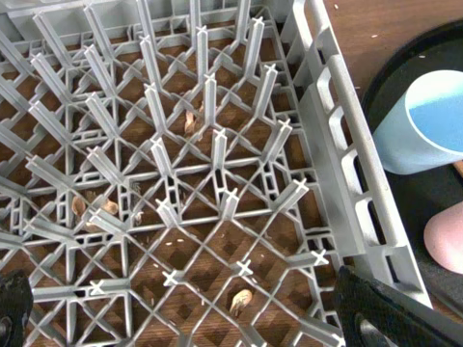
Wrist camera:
- Tell me how much farther the gripper must advance to line up with the small blue cup @ [452, 136]. A rough figure will do.
- Approx. 0.20 m
- Tell me whether the small blue cup @ [452, 136] is left or right of the end effector.
- Right
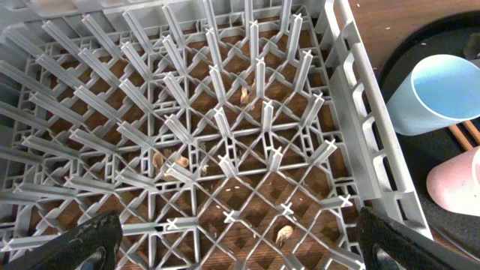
- Tell me how much farther the gripper must advance to line up with the small blue cup @ [433, 102]. A rough figure will do.
- Approx. 0.22 m
- Tell me whether the small blue cup @ [433, 102] is left or right of the end effector.
- Right
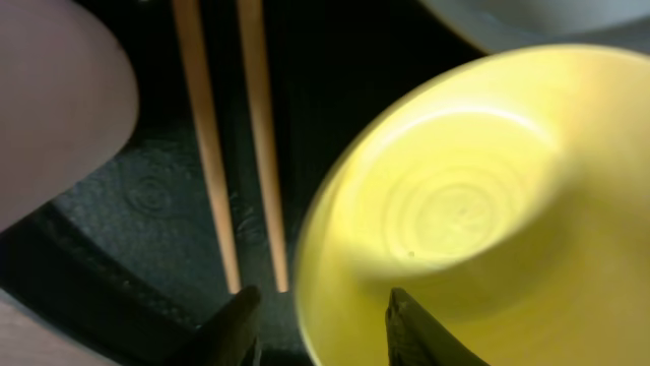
- Tell me how much farther the gripper must advance to line up with the yellow bowl @ [479, 209]. A rough figure will do.
- Approx. 0.04 m
- Tell me whether the yellow bowl @ [479, 209] is left or right of the end effector.
- Right
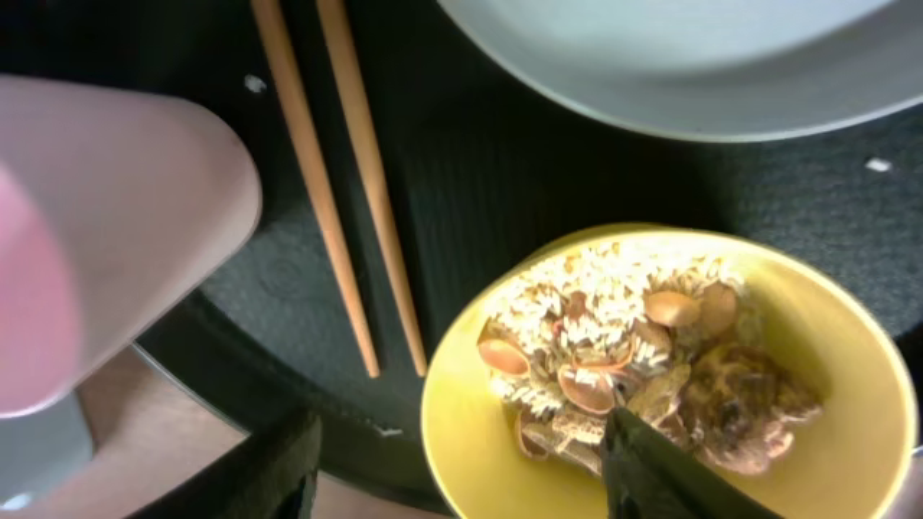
- Tell me how much farther the gripper must advance to line up with the grey plate @ [723, 71]. A rough figure will do.
- Approx. 0.07 m
- Tell me whether the wooden chopstick @ [277, 52] is left or right of the end effector.
- Left
